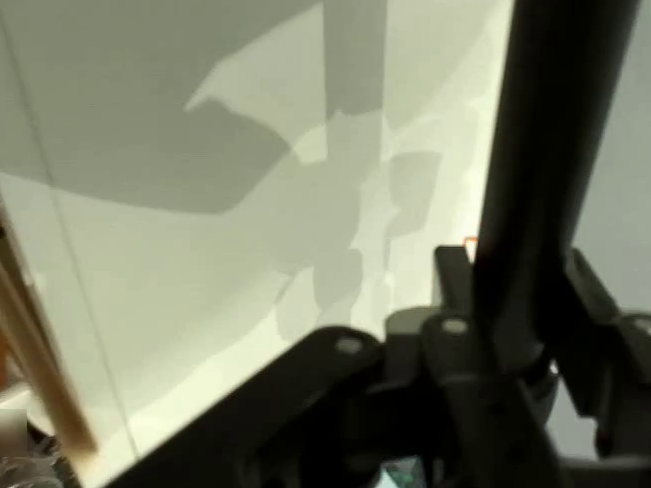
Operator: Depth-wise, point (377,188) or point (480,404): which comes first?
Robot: point (480,404)
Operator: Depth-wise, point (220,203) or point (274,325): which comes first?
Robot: point (220,203)
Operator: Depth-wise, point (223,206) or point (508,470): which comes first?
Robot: point (508,470)
